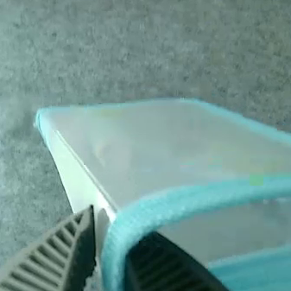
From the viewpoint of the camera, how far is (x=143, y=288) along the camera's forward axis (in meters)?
0.093

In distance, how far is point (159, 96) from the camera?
0.989ft

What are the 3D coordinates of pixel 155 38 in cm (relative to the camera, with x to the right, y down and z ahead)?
(0.9, -8.9, 33.0)

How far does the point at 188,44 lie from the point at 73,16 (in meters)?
0.105

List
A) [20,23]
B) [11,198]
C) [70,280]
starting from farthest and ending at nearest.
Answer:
[20,23]
[11,198]
[70,280]

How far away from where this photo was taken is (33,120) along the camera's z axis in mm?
294

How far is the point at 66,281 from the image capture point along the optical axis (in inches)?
3.64

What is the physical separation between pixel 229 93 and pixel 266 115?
1.27 inches

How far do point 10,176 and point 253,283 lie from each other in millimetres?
196

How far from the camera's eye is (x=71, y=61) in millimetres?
322

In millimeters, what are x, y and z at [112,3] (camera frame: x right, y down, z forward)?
(-29, -125, 350)

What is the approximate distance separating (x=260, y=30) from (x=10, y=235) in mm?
253

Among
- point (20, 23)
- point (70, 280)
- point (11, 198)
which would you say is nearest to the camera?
point (70, 280)

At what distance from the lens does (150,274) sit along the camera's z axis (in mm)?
97

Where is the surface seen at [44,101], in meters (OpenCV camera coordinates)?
(-0.078, -0.034, 0.303)

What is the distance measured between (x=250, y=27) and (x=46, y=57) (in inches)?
6.76

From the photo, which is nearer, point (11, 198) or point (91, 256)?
point (91, 256)

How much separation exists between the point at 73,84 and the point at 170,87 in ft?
0.254

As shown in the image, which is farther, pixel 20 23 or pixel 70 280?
pixel 20 23

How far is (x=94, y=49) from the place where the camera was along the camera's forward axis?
12.86 inches

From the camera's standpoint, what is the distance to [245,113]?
11.56 inches

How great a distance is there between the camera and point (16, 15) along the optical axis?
1.135 ft

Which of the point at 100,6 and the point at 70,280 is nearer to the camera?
the point at 70,280
